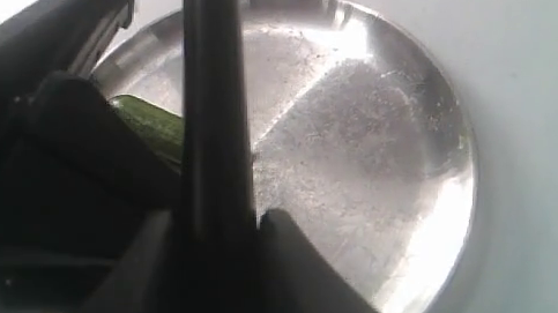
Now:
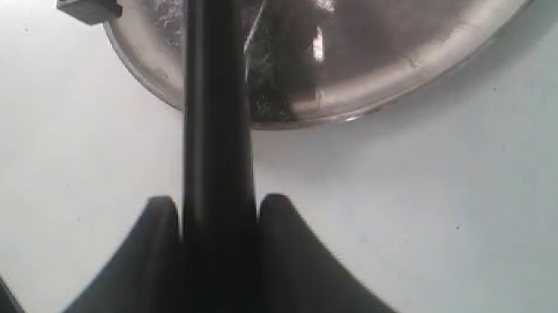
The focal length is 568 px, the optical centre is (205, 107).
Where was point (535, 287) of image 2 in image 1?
out of view
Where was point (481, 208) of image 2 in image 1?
out of view
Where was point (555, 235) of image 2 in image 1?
out of view
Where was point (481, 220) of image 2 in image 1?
out of view
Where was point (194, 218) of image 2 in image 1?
on the gripper
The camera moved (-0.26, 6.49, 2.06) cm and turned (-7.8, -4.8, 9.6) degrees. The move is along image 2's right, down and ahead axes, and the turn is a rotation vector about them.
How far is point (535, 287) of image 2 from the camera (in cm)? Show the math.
Same point in image 1: out of view, so can't triangulate
Estimated depth: about 22.3 cm
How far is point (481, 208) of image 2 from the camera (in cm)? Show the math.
Same point in image 1: out of view, so can't triangulate
Estimated depth: about 24.1 cm
